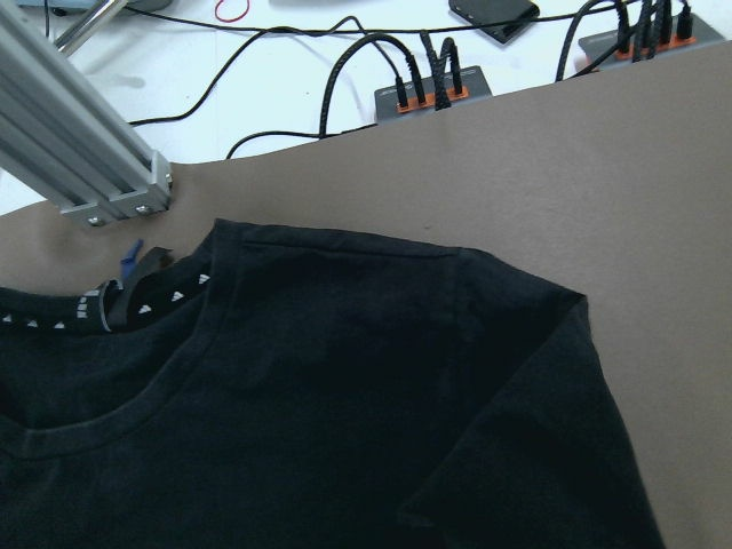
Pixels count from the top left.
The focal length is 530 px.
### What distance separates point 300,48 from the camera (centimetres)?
Approximately 52.7 cm.

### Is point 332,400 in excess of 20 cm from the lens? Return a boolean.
True

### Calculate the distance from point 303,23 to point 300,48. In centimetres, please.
Approximately 3.4 cm.

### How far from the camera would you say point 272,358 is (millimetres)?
Approximately 282 mm.

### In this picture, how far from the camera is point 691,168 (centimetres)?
Approximately 28.4 cm.

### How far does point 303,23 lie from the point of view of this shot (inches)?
Approximately 21.3 in.

